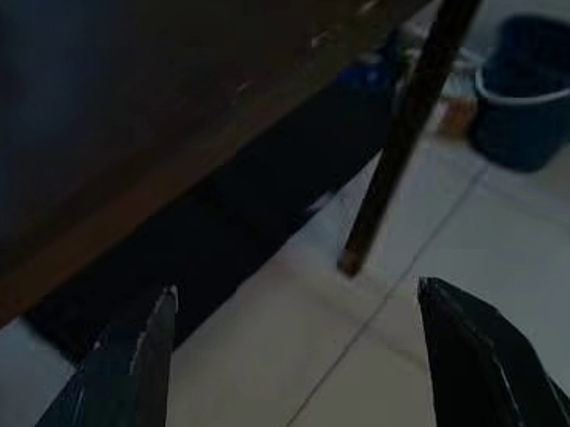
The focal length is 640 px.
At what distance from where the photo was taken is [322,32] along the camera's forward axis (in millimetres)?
423

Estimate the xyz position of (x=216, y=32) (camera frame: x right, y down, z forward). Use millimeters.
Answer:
(-43, -112, 398)

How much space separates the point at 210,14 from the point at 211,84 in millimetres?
72

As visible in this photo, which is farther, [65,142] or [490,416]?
[65,142]

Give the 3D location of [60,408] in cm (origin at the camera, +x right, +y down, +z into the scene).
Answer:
(-2.7, 2.4, 7.6)

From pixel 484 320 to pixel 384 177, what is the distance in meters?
0.904

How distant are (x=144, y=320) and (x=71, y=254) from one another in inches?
9.38

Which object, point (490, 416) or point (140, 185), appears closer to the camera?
point (490, 416)

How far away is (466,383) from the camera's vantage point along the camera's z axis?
3.49 inches

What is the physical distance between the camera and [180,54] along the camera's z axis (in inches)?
14.73

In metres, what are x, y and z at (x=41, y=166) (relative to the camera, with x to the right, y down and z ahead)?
(-0.113, -0.022, 0.292)

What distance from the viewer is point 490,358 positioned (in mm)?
83

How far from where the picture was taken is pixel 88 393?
0.254 feet

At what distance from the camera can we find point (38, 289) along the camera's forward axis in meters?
0.309

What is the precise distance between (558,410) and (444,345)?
0.91 inches

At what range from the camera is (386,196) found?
1006mm

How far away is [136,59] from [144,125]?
5.7cm

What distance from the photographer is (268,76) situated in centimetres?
38.4

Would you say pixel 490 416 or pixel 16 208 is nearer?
pixel 490 416

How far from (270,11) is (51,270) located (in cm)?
22.7

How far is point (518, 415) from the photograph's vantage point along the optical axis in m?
0.075
